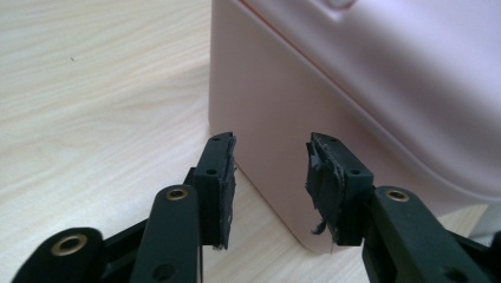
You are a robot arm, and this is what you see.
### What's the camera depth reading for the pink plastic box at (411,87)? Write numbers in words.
Eight centimetres

